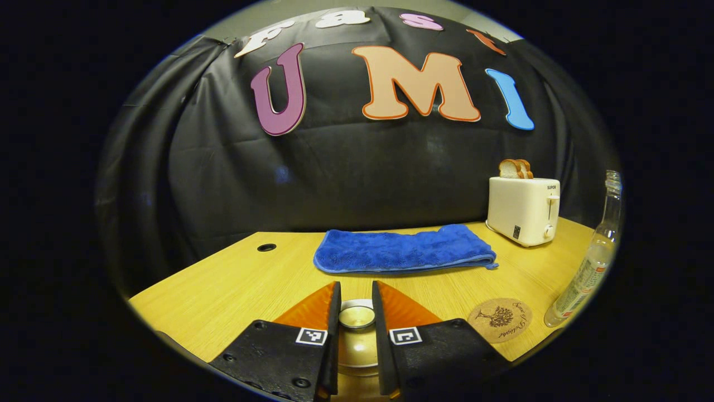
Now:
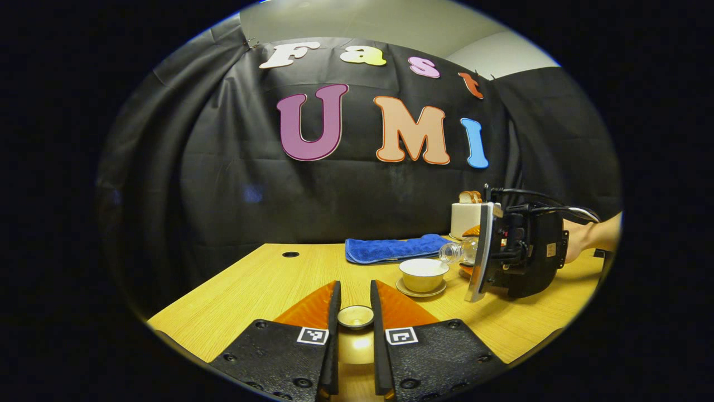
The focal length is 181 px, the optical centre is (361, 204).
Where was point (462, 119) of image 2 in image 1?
[487, 70]
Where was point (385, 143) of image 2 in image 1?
[375, 96]
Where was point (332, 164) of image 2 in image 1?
[311, 134]
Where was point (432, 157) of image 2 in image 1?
[453, 111]
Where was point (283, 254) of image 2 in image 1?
[259, 248]
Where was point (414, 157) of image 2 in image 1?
[423, 111]
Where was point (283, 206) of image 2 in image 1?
[267, 191]
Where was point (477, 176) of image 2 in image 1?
[522, 139]
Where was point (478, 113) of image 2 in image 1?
[506, 67]
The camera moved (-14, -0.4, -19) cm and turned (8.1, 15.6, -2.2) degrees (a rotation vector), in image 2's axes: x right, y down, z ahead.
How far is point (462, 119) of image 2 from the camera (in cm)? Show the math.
In image 1: (487, 70)
Lens distortion: too large to triangulate
Depth ≈ 66.1 cm
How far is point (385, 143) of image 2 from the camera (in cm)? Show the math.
In image 1: (375, 96)
Lens distortion: too large to triangulate
Depth ≈ 58.8 cm
